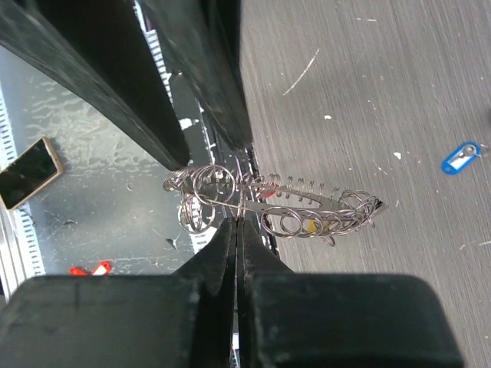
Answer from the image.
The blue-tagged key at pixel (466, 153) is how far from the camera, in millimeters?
That's 376mm.
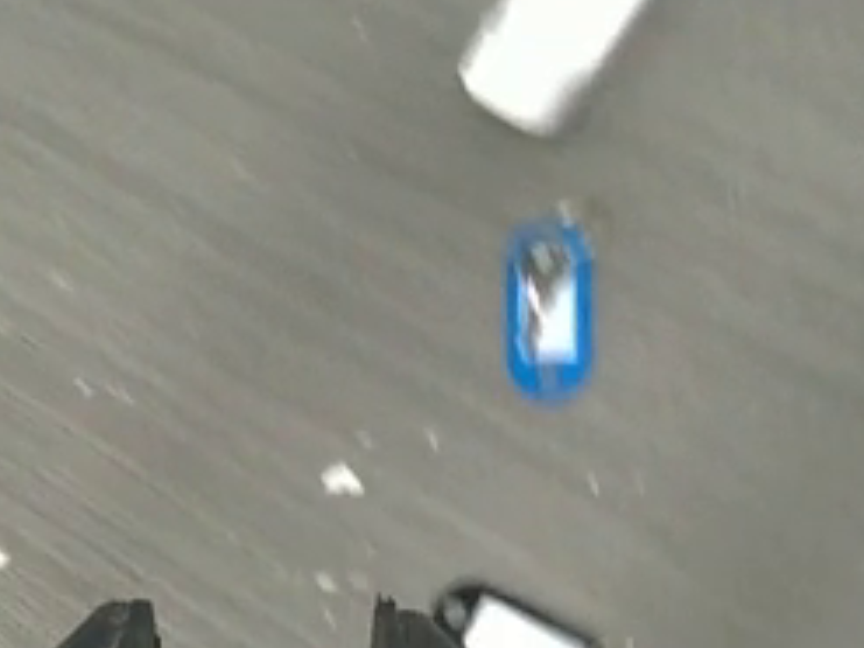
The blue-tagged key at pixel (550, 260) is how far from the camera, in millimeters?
That's 373mm.
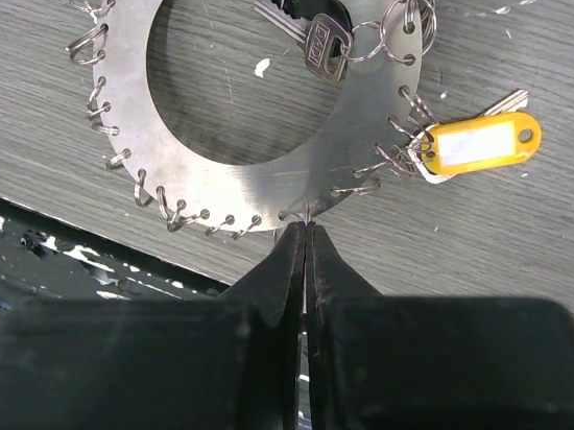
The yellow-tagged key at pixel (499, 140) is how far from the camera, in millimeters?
That's 167mm.
